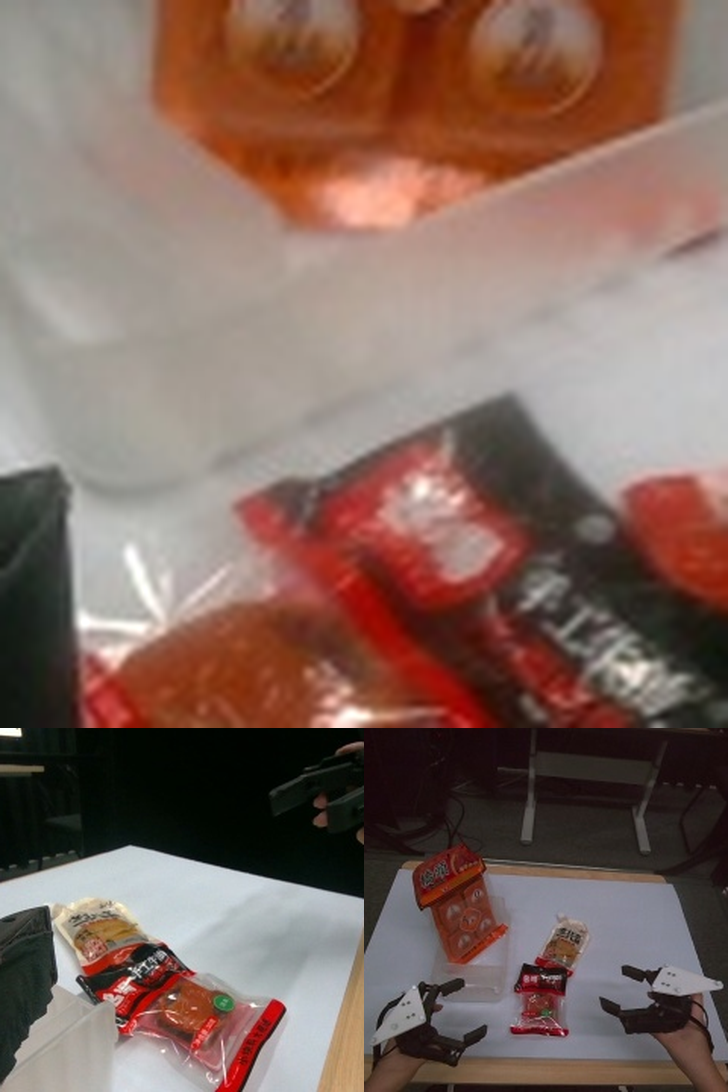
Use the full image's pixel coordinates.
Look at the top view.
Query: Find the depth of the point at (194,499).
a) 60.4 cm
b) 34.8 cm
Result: b
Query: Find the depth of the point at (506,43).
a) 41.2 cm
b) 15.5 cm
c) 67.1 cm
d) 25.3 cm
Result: a
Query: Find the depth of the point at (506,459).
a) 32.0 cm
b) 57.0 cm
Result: a
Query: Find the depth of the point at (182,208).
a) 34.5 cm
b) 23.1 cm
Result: a
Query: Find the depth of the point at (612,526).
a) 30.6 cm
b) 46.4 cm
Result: a
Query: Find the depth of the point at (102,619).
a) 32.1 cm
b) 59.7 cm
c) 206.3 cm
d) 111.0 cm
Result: a
